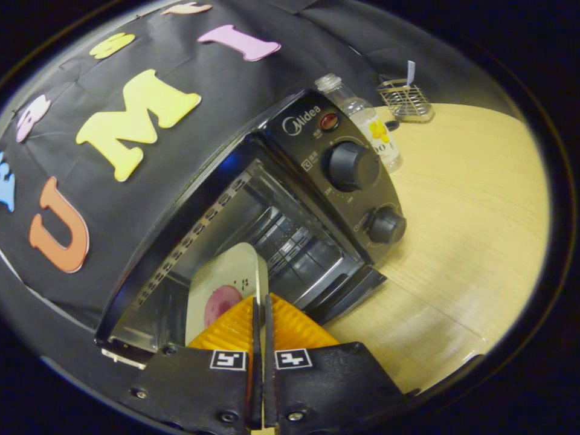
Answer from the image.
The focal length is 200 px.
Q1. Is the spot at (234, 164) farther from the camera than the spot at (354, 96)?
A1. no

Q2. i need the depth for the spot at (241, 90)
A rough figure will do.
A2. 0.44 m

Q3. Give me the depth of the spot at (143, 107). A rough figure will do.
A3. 0.34 m

